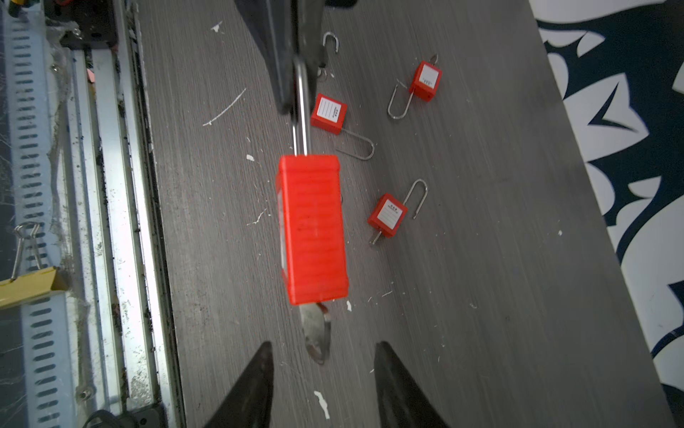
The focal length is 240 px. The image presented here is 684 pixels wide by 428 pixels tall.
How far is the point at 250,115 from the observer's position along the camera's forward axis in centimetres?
33.9

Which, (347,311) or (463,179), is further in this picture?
(463,179)

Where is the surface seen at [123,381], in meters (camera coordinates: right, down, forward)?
(-0.226, 0.173, 0.266)

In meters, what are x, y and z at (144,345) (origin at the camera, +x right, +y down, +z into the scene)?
(-0.205, 0.137, 0.270)

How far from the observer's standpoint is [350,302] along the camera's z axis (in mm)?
322

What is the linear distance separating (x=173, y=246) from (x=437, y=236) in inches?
14.28

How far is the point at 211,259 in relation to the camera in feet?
0.983

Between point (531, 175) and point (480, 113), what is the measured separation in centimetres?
13.5

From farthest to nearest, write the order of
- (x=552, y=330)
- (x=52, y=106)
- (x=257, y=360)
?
(x=552, y=330), (x=52, y=106), (x=257, y=360)

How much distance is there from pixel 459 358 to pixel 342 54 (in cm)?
46.3

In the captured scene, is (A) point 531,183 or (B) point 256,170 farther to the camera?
(A) point 531,183

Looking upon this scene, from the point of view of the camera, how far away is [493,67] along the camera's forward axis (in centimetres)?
44.3

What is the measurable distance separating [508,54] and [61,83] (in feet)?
2.314

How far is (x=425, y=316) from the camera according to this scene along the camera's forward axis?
0.339 m

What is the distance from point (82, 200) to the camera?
0.920ft

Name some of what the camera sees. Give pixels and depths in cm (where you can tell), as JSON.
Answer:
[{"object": "metal rail", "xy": [110, 186], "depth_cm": 29.0}, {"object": "metal key", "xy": [316, 335]}]

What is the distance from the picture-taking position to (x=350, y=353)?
31.1cm

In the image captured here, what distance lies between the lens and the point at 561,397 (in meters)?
0.362
